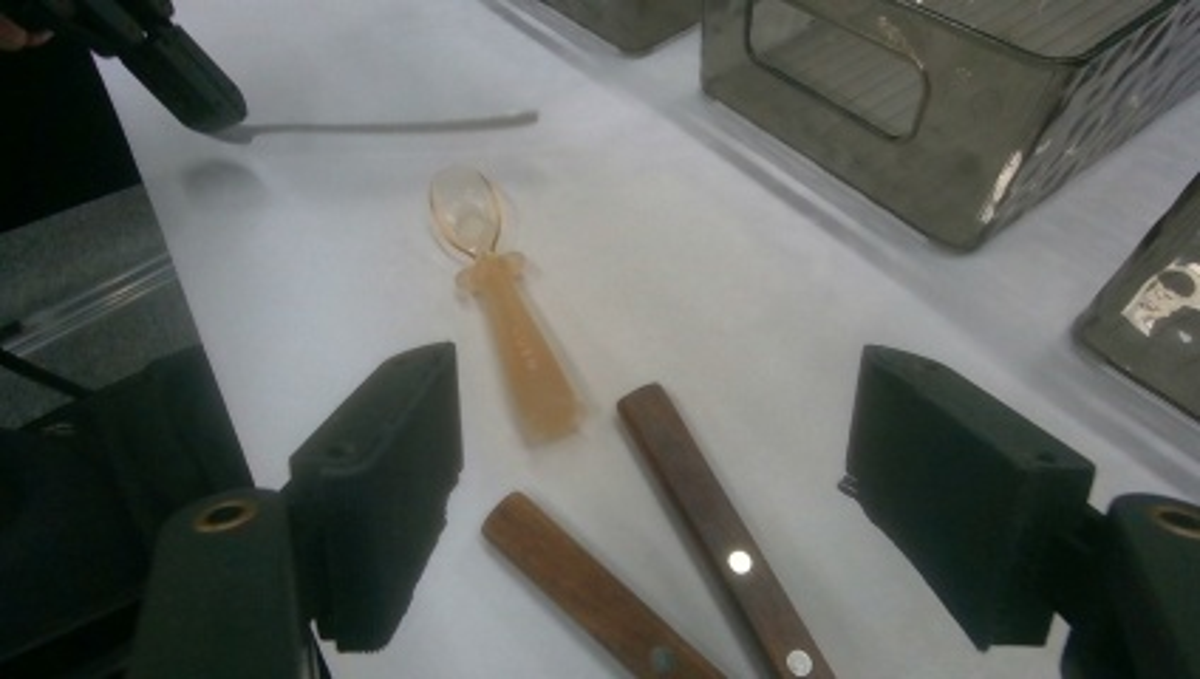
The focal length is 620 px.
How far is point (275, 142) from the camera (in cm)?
31.2
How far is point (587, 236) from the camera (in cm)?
25.1
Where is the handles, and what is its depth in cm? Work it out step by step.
Pixel: (708, 521)
Edges: (702, 553), (745, 527)
Size in pixels = sqrt((745 - 702)**2 + (553 - 527)**2) = 50 px
Physical size ~ 1.4 cm
Depth = focal length * physical size / size in pixels = 620 * 1.4 / 50 = 17.4 cm
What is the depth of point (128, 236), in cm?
121.6
